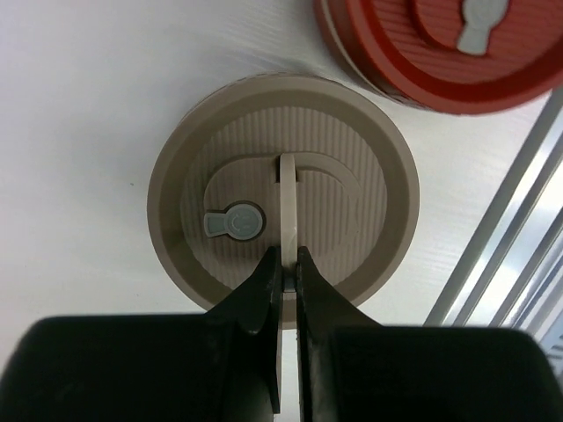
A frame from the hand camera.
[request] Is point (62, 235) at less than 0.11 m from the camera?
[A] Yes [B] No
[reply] B
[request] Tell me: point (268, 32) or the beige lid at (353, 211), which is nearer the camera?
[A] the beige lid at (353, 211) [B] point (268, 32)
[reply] A
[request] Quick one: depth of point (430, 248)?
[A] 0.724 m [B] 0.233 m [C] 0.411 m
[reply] B
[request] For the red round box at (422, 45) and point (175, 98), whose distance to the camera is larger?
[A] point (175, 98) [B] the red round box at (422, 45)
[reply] A
